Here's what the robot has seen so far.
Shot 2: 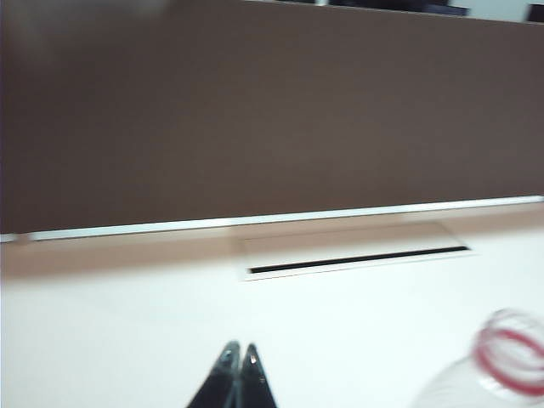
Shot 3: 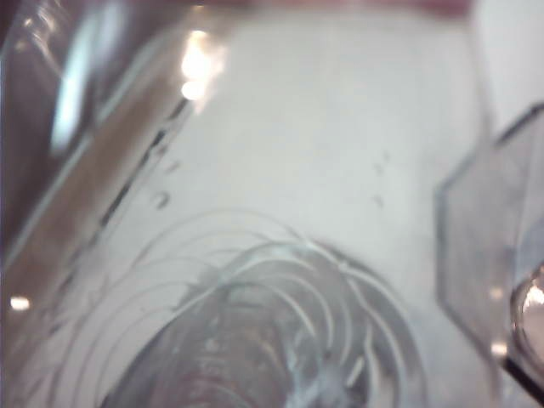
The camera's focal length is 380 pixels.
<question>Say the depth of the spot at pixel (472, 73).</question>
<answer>0.223 m</answer>
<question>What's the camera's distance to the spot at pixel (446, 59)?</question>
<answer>0.235 m</answer>
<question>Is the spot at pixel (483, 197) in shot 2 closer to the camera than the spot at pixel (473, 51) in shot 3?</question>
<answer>No</answer>
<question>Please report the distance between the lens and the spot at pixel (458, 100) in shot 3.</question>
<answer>0.223 m</answer>
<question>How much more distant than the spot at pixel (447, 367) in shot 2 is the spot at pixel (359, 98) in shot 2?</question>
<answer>0.166 m</answer>
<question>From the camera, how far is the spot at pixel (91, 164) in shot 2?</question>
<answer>0.533 m</answer>
